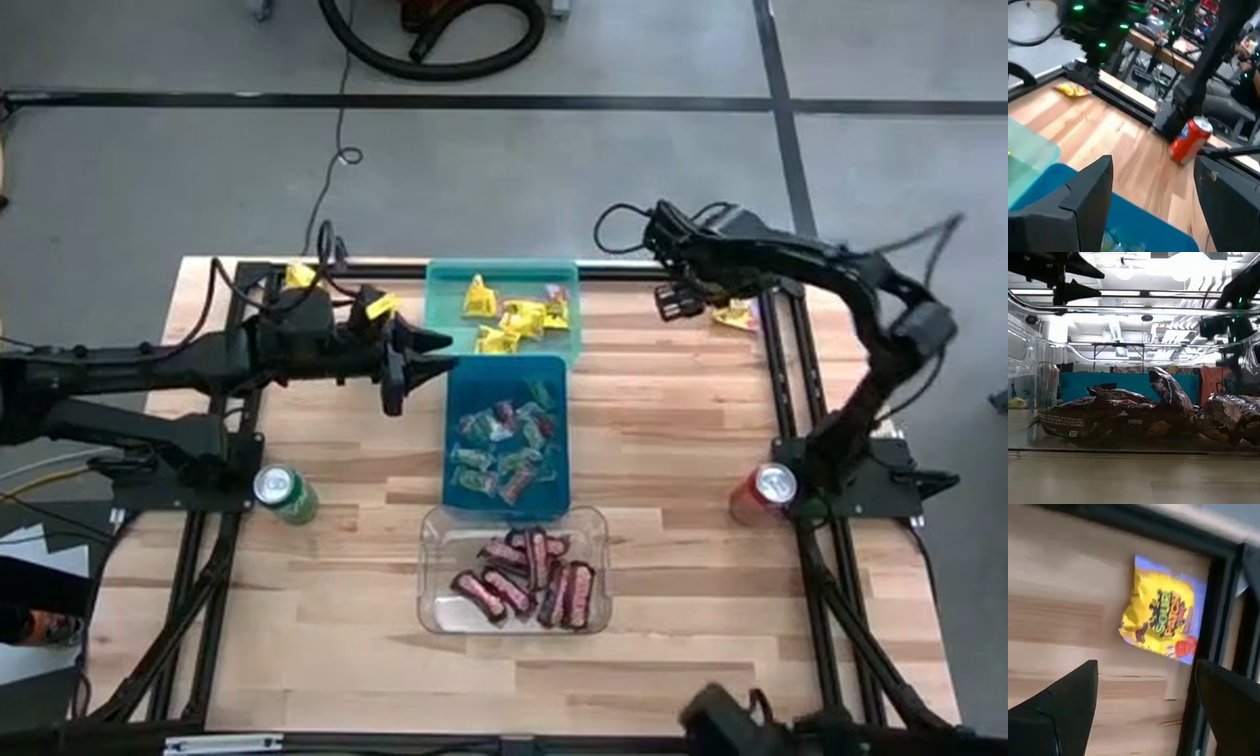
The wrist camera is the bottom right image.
How far apart are the fingertips and the loose yellow packet seen at (1162, 615) in centimeters? Number only.

9.9

